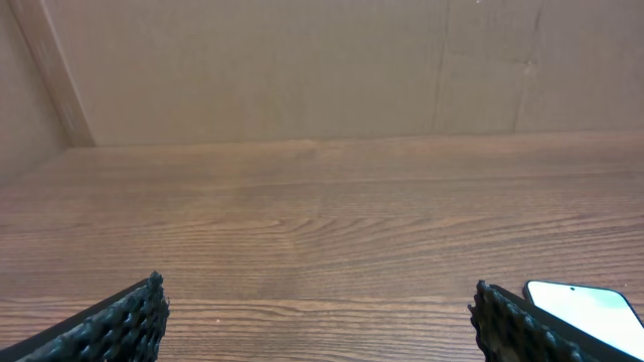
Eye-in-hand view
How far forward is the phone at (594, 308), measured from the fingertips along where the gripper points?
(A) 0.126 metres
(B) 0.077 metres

A

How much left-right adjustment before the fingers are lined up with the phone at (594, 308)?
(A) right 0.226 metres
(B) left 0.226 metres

A

